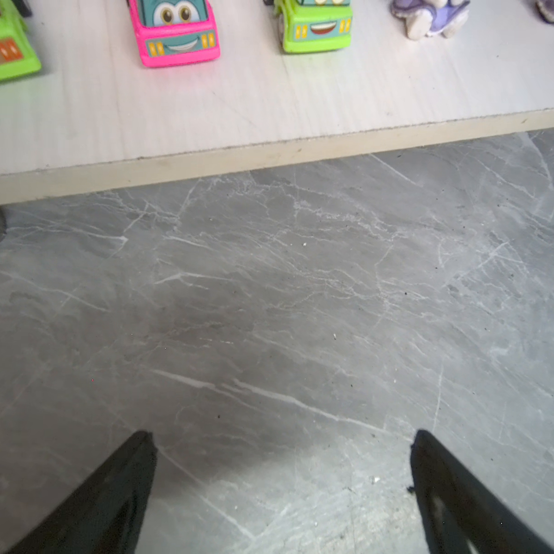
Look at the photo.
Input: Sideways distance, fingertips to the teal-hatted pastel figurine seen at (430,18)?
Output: 6.7 cm to the right
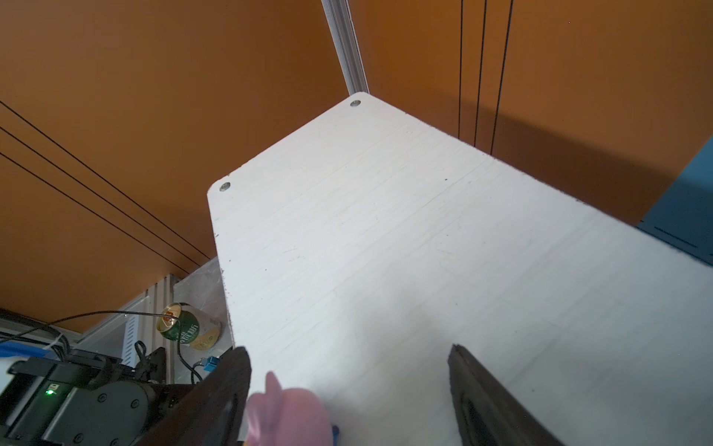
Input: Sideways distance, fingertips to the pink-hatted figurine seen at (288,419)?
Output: 1.9 cm to the left
